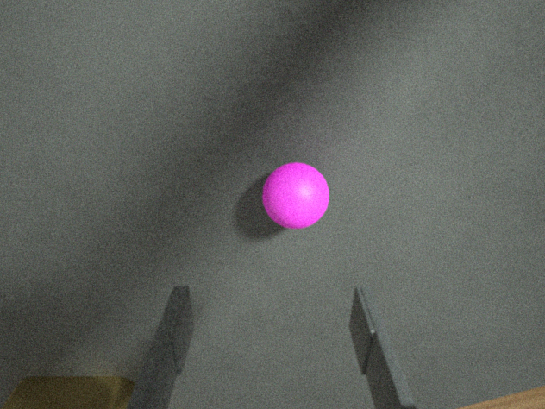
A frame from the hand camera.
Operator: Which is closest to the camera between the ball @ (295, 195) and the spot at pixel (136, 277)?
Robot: The ball @ (295, 195).
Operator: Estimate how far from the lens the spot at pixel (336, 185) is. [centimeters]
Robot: ~23.2 centimeters.
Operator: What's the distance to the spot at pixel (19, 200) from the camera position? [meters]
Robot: ~0.240 meters.
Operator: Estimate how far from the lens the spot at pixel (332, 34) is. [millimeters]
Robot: ~186 millimeters.
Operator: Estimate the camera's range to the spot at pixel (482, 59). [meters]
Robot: ~0.191 meters.
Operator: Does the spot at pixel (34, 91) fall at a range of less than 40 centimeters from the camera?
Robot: Yes.
